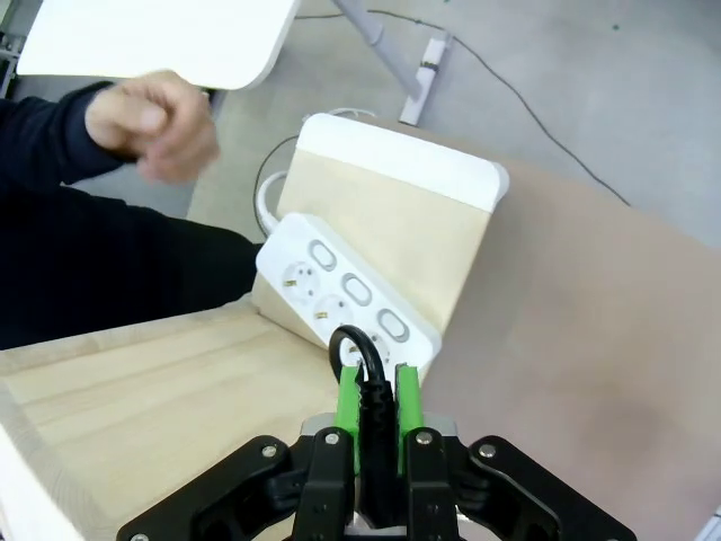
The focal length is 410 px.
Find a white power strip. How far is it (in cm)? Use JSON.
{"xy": [319, 275], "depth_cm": 35.3}
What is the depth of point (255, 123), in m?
1.635
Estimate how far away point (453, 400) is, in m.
0.402
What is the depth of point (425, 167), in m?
0.346
